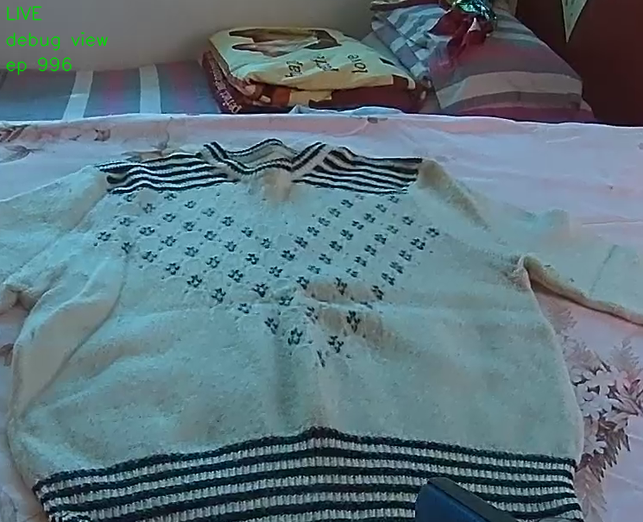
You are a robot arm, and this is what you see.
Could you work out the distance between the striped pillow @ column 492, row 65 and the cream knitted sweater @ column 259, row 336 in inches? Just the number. 56.1
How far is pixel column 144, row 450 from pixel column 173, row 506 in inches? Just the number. 1.7
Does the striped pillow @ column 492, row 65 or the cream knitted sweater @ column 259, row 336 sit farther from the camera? striped pillow
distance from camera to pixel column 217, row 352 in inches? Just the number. 16.2
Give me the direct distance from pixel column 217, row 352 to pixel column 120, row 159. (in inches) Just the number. 13.5
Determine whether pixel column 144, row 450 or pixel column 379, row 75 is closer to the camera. pixel column 144, row 450
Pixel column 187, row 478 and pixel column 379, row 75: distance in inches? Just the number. 58.4
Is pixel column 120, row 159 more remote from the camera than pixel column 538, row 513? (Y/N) Y
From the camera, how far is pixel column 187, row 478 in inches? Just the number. 12.6
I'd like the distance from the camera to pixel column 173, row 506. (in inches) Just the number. 12.0
